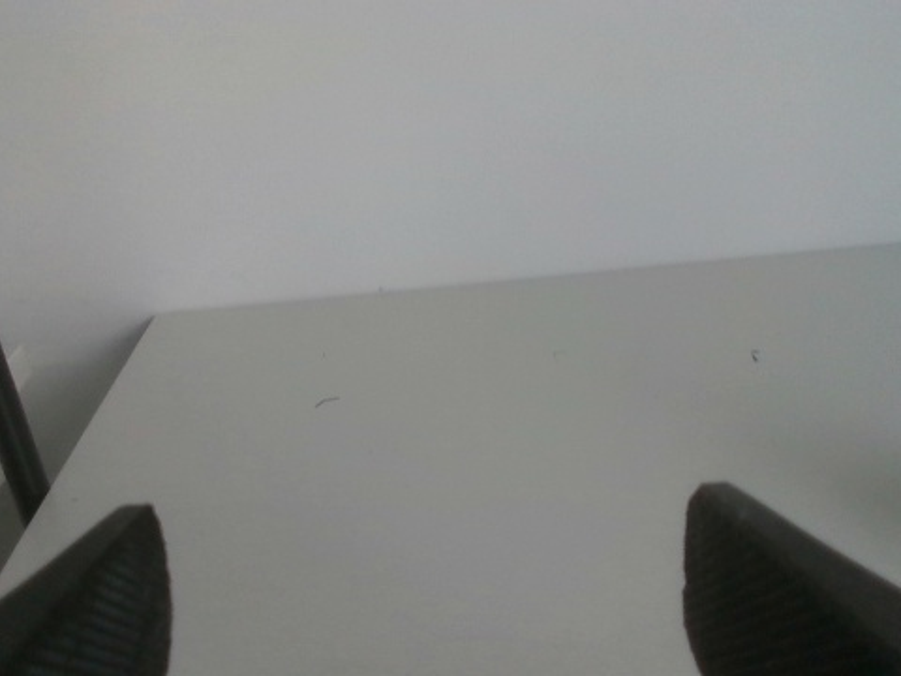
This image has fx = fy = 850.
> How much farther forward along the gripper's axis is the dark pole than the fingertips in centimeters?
31.3 cm
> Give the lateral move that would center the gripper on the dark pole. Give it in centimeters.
Left 21.6 cm
